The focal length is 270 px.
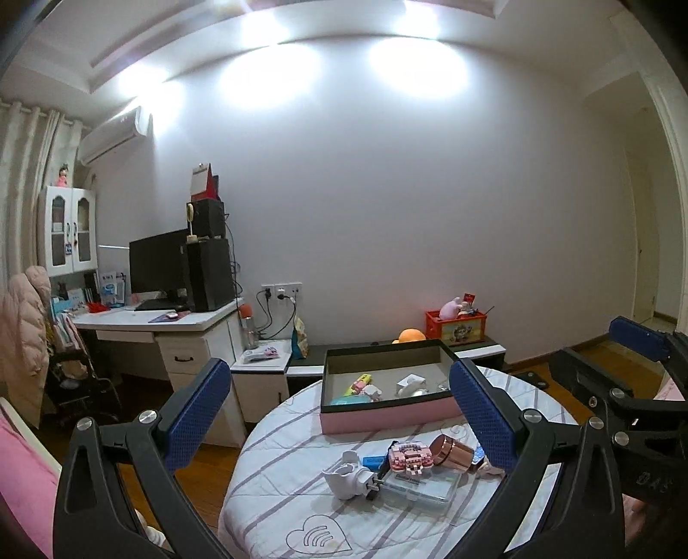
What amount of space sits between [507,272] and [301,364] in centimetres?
139.8

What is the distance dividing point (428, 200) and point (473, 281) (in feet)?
1.867

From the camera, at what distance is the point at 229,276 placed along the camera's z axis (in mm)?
1414

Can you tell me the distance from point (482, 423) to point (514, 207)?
6.024 ft

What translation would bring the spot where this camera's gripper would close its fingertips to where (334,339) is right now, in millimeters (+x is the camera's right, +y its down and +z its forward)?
(-16, 305, 1436)

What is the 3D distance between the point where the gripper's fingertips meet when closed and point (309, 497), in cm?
25.9

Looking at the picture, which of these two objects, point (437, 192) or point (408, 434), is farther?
point (437, 192)

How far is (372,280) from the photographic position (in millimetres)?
1510

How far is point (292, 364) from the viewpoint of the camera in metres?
1.320

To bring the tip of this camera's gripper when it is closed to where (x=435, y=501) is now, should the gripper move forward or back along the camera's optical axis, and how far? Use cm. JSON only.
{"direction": "forward", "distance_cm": 6.7}

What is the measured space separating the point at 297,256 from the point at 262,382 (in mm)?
723

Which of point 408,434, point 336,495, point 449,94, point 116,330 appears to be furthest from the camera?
point 449,94

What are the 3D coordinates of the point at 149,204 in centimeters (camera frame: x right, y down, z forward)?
(-134.1, -56.2, 148.1)

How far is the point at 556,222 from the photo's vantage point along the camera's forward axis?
1419 millimetres

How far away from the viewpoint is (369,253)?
148.8 centimetres

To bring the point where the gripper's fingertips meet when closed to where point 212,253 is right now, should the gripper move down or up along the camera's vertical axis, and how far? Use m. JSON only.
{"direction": "up", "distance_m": 0.186}

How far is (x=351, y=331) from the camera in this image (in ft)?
5.108

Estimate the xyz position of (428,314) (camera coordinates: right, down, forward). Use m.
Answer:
(0.526, 0.187, 1.472)

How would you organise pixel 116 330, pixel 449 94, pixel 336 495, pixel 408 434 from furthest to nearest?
pixel 449 94
pixel 116 330
pixel 408 434
pixel 336 495

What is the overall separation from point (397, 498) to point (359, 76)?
1.925m

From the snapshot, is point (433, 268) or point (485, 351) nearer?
point (485, 351)

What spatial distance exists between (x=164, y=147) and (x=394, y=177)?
1613 millimetres

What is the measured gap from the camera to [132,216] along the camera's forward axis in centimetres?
149.8

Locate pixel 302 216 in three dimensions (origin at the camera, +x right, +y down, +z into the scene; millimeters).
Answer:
(-201, -380, 1467)

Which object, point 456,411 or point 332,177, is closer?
point 456,411

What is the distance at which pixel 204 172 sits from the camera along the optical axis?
3.974ft

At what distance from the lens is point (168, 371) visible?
1054 mm
